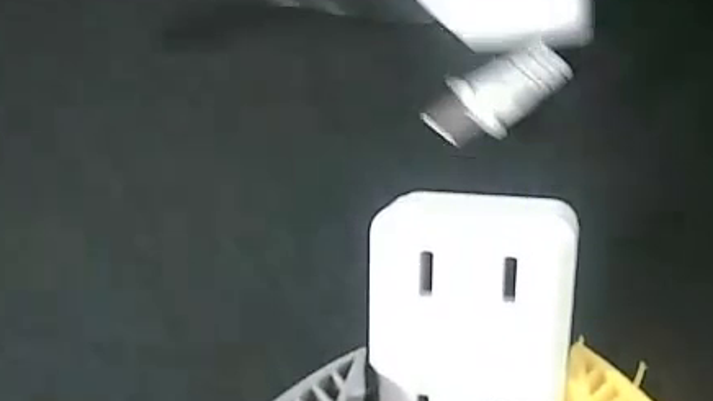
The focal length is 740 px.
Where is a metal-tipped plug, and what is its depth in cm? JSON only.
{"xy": [499, 94], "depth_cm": 29.3}
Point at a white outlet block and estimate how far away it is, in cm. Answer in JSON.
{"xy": [470, 315], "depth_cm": 12.2}
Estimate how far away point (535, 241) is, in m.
0.12
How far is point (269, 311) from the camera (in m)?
0.32
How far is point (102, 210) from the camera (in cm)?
34.0
